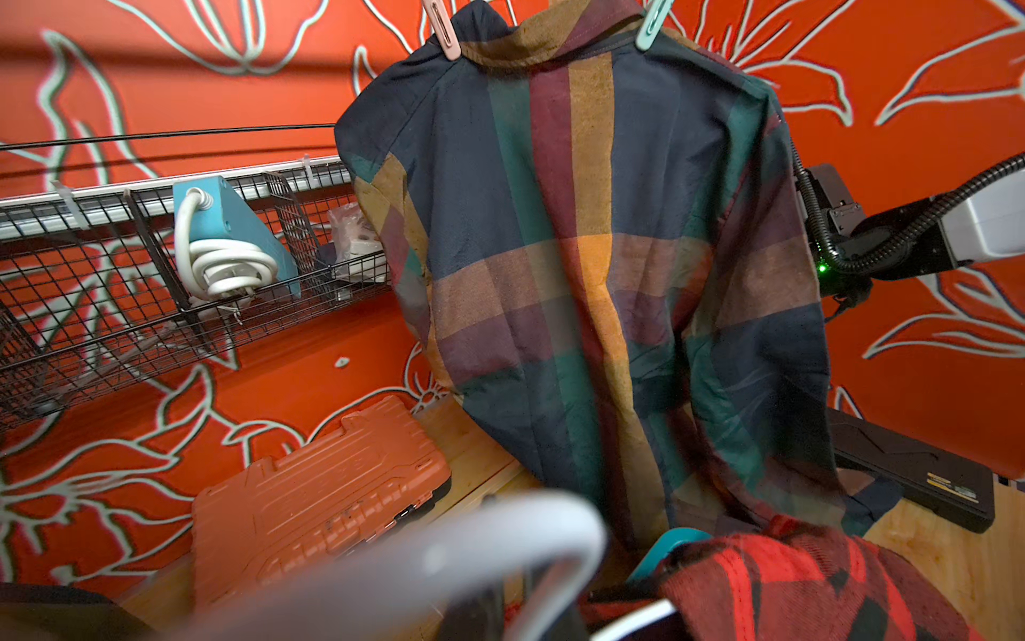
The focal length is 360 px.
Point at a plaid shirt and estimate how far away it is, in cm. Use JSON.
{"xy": [574, 172], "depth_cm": 29.3}
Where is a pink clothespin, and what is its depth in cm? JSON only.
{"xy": [446, 38], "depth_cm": 28.4}
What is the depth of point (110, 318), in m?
0.367
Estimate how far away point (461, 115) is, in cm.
30.4
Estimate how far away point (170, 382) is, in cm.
41.7
